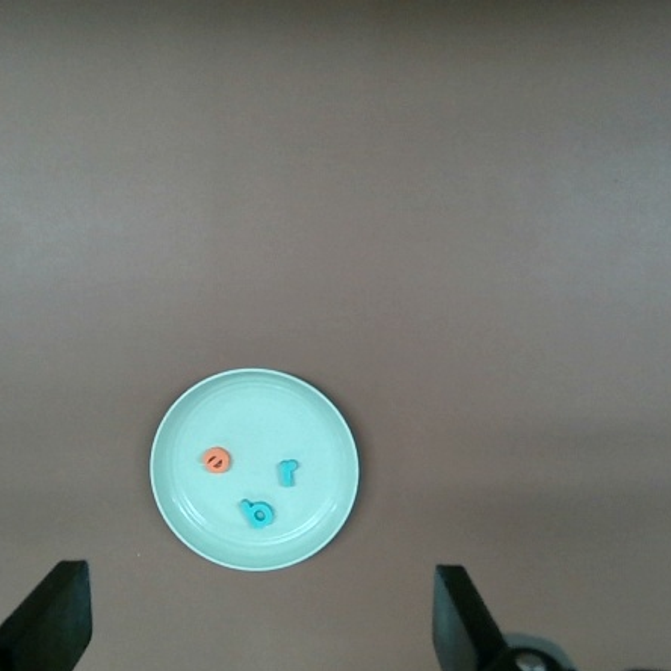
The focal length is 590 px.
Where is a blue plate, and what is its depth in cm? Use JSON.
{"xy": [263, 514], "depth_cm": 57.3}
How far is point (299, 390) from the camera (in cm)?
55.1
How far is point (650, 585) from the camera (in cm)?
57.2
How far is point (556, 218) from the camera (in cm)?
53.9
